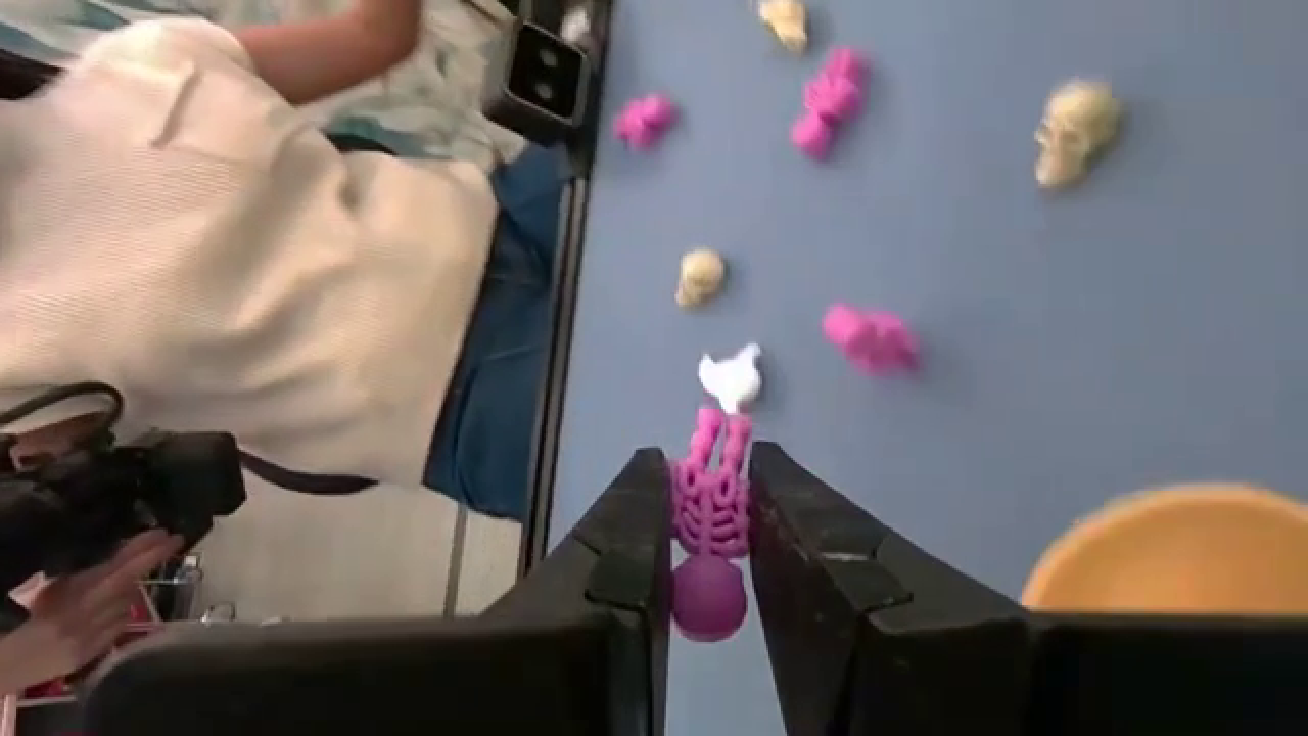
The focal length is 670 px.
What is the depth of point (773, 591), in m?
0.089
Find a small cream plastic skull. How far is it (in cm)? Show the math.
Position in the image: (1084, 111)
Edge pixels: (1042, 124), (1105, 146)
Size in pixels = sqrt((1105 - 1042)^2 + (146 - 124)^2) = 67 px
Real size: about 1.5 cm
Depth = focal length * real size / size in pixels = 670 * 1.5 / 67 = 15.0 cm
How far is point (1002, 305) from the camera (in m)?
0.176
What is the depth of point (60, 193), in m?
0.452
